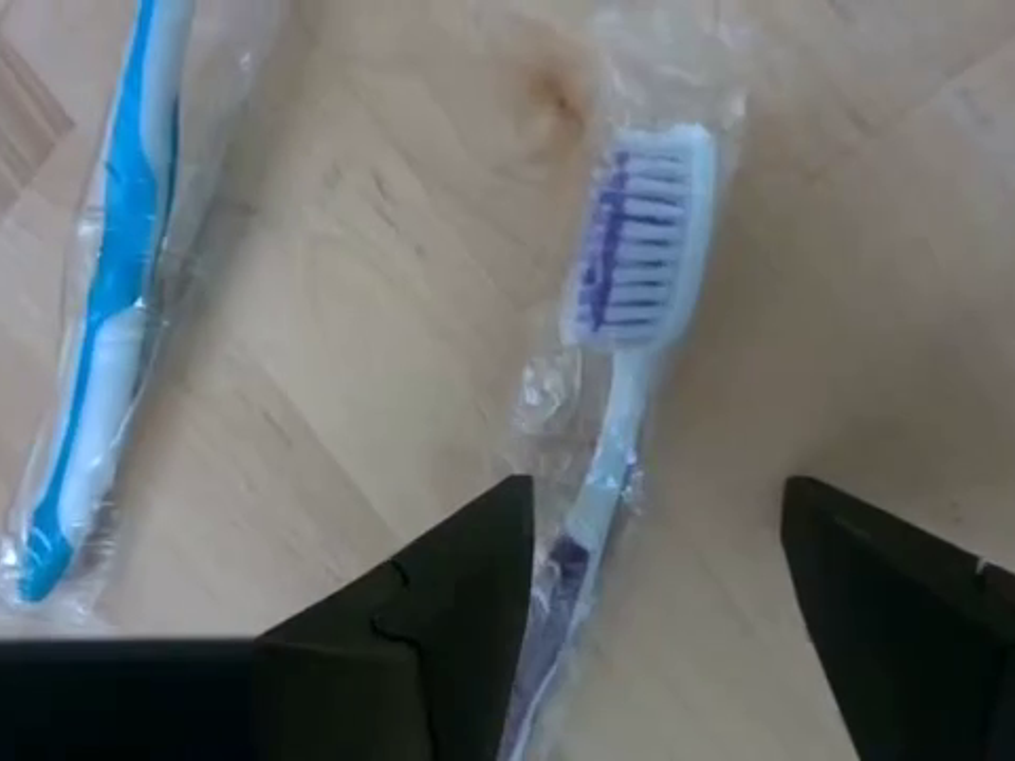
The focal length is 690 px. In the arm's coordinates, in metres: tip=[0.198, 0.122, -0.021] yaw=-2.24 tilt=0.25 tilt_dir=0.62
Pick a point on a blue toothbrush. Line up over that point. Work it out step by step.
Blue toothbrush: at (94, 362)
Spot straight below the gripper: (659, 499)
Gap right in the image ≈ -0.089 m
Gap up in the image ≈ 0.020 m
Image right, in the arm's axes = (cos(yaw), sin(yaw)) = (cos(-2.24), sin(-2.24)) = (-0.620, -0.784)
Image up, in the arm's axes = (-sin(yaw), cos(yaw)) = (0.784, -0.620)
Move = gap right × image right + gap up × image up = -0.089 × (-0.620, -0.784) + 0.020 × (0.784, -0.620) = (0.071, 0.057) m
Target = tip + move = (0.198, 0.122) + (0.071, 0.057) = (0.269, 0.179) m
Length of the move = √(0.071² + 0.057²) = 0.091 m
Lined up already (within 0.02 m)? 0.091 ≥ 0.02, so no
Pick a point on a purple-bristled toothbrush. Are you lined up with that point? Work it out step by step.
Purple-bristled toothbrush: at (629, 387)
Spot straight below the gripper: (659, 499)
Gap right in the image ≈ -0.003 m
Gap up in the image ≈ 0.022 m
Image right, in the arm's axes = (cos(yaw), sin(yaw)) = (cos(-2.24), sin(-2.24)) = (-0.620, -0.784)
Image up, in the arm's axes = (-sin(yaw), cos(yaw)) = (0.784, -0.620)
Move = gap right × image right + gap up × image up = -0.003 × (-0.620, -0.784) + 0.022 × (0.784, -0.620) = (0.019, -0.011) m
Target = tip + move = (0.198, 0.122) + (0.019, -0.011) = (0.217, 0.111) m
Length of the move = √(0.019² + (-0.011)²) = 0.022 m
Lined up (within 0.02 m)? 0.022 ≥ 0.02, so no
